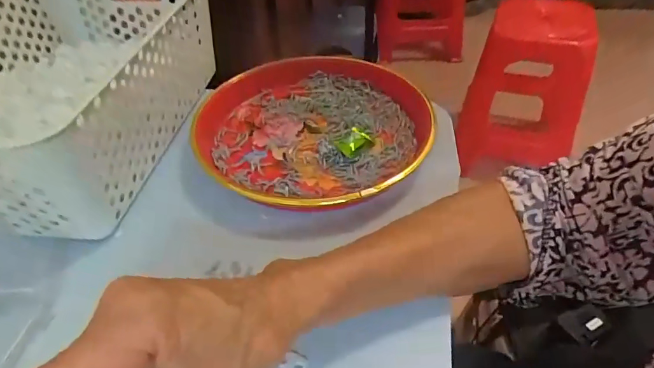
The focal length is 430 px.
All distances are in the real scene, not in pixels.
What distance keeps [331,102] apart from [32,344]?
1.062 feet

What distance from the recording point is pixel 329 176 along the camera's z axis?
0.380 metres

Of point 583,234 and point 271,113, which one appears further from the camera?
point 271,113

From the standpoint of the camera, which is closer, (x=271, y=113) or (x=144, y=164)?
(x=144, y=164)

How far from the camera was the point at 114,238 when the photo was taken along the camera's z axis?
0.341m

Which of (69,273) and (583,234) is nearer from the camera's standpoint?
(583,234)

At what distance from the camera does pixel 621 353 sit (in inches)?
16.91

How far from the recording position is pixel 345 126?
1.392 ft

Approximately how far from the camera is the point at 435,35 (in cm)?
238.8

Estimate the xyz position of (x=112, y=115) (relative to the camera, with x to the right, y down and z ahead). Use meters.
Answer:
(-0.158, -0.050, 0.320)

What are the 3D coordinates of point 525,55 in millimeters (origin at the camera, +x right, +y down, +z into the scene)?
(593, -385, 1297)

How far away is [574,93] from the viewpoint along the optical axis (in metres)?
1.499

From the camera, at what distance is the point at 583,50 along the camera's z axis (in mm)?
1322

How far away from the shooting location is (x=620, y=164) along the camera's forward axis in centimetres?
26.2

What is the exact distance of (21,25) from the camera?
0.464 m

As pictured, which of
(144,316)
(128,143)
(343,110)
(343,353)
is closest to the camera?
(144,316)

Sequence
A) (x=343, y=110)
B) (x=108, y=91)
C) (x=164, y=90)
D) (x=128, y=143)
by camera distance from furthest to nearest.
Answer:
(x=343, y=110) → (x=164, y=90) → (x=128, y=143) → (x=108, y=91)

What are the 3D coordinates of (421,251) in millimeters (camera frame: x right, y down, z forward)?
(58, 41, 265)

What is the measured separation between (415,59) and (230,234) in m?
2.362

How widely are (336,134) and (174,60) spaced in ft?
0.558

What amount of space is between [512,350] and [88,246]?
425mm

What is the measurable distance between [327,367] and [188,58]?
13.16 inches

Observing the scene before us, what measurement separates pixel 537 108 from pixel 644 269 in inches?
55.81
